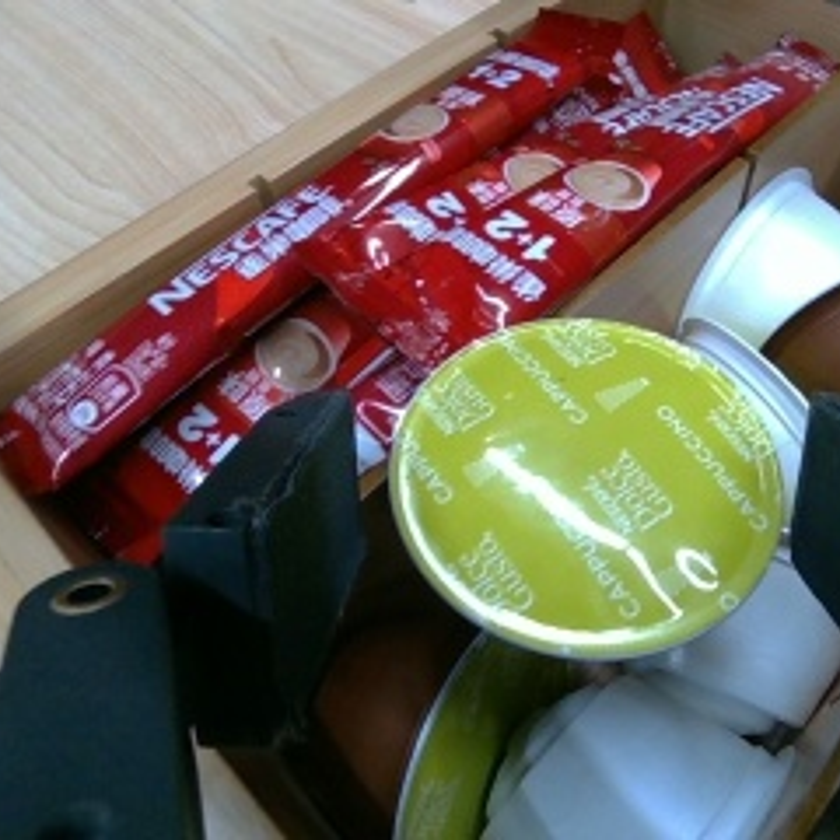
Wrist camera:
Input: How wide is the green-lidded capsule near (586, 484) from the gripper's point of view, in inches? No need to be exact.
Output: 2 in or so.
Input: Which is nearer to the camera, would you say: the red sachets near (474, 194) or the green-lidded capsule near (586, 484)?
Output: I'd say the green-lidded capsule.
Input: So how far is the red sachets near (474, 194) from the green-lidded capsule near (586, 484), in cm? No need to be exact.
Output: About 8 cm, straight-line.
